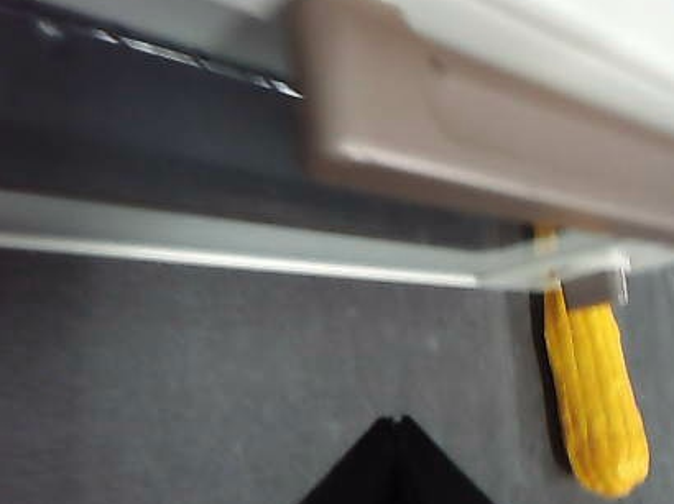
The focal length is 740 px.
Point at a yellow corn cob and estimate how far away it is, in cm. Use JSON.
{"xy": [602, 422], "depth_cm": 40.6}
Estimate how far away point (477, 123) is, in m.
0.121
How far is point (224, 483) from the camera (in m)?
0.285
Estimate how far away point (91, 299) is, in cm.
26.3
